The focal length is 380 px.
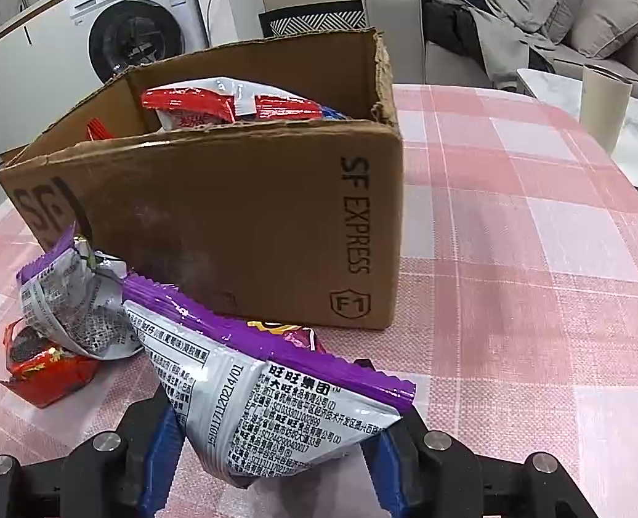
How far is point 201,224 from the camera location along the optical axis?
6.97 inches

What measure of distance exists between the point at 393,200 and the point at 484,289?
0.119 meters

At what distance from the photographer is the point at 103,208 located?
0.589 feet

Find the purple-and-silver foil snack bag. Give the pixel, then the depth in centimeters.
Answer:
(270, 393), 8.8 centimeters

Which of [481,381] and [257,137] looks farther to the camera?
[481,381]

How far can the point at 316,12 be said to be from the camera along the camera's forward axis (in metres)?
2.047

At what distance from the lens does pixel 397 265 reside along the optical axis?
7.07 inches

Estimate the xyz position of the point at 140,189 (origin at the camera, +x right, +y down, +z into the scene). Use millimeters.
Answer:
(-85, -35, 167)

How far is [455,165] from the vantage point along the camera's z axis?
343 millimetres

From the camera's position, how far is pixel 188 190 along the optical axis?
163 mm

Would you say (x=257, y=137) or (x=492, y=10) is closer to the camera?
(x=257, y=137)

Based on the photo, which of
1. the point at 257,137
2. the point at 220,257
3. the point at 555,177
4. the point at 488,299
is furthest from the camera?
the point at 555,177

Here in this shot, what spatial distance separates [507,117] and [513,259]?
287 millimetres

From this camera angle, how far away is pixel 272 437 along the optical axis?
8.7cm

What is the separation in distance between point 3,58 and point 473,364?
2.924 meters

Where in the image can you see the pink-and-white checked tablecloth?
[560, 343]

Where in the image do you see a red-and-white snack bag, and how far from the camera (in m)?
(227, 103), 0.202 m

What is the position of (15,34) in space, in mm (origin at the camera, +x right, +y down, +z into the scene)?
(-1826, -1480, 1480)

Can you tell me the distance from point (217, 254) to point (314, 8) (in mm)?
2434

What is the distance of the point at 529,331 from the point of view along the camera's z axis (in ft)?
0.669
